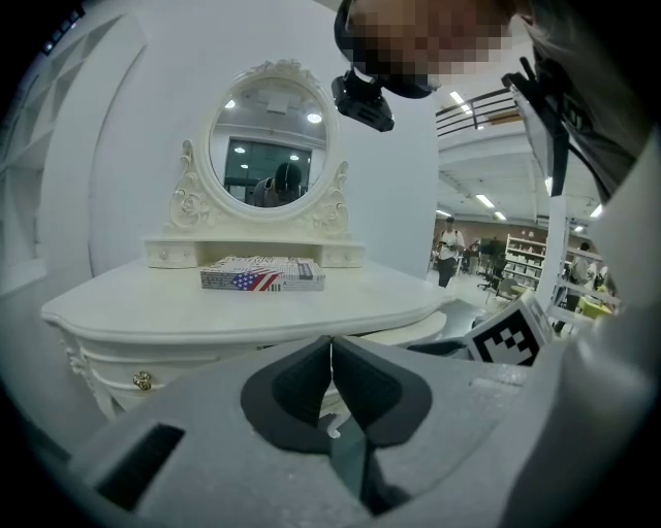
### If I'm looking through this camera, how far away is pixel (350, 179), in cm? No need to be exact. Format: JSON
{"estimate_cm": 62}

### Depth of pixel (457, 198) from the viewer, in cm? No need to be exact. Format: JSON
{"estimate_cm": 345}

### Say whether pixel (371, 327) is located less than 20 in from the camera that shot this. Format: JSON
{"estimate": true}

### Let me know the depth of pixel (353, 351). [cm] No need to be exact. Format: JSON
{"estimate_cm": 8}

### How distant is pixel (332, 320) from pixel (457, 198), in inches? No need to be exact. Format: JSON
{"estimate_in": 201}

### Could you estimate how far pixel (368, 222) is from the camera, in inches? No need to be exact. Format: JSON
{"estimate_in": 28}

